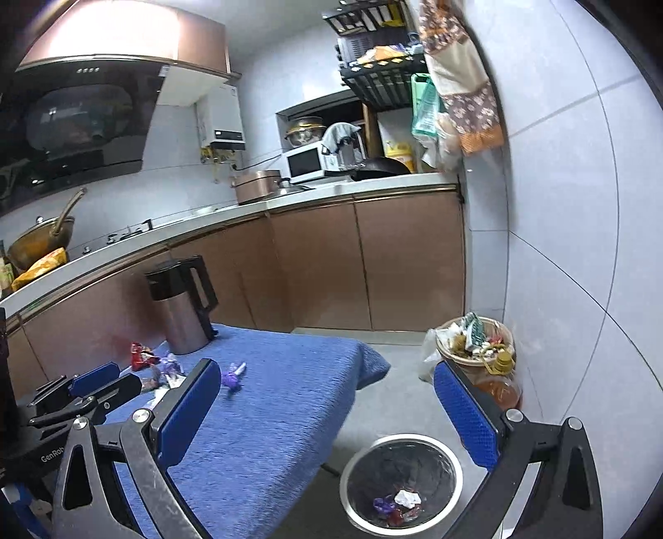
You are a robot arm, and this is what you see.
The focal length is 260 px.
the round steel bin depth: 50.8 cm
full brown waste basket position in the image: column 476, row 344
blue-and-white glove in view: N
